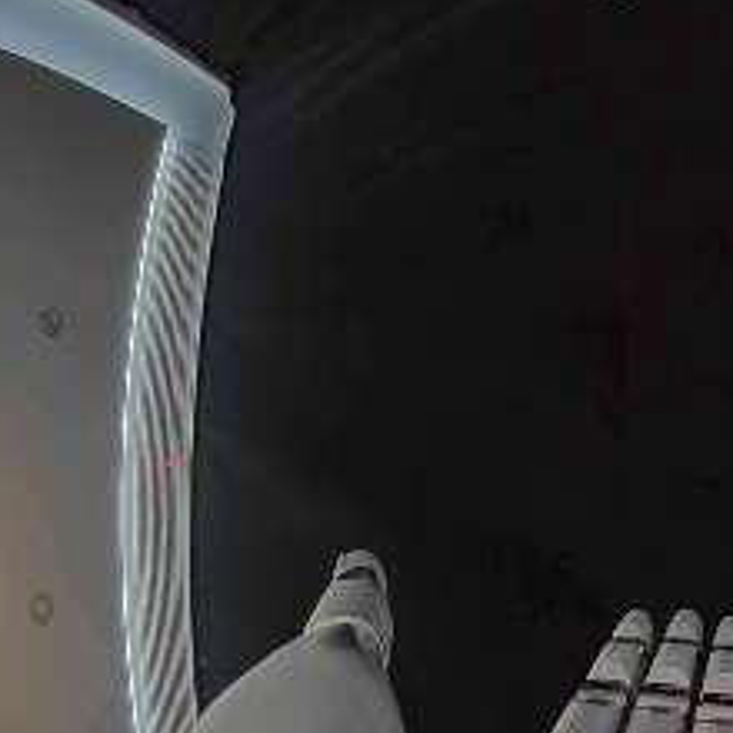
Quick one: depth of the spot at pixel (184, 214), in centimeters? Roughly is fine. Don't use digits.
One hundred forty-nine centimetres.
I need to know if the spot at pixel (208, 221) is closer than 70 centimetres to the camera. Write 1 for yes and 0 for no.
0
Is the spot at pixel (261, 231) in front of the spot at pixel (208, 261), as seen from the camera? Write 1 for yes and 0 for no.
1
Which lies at a shorter distance from the camera: the spot at pixel (178, 214) or the spot at pixel (254, 271)?
The spot at pixel (254, 271).
Guess how far the spot at pixel (241, 94) is from the lens. In centimeters, please. Roughly is fine. Don't use digits.
One hundred sixty-one centimetres.
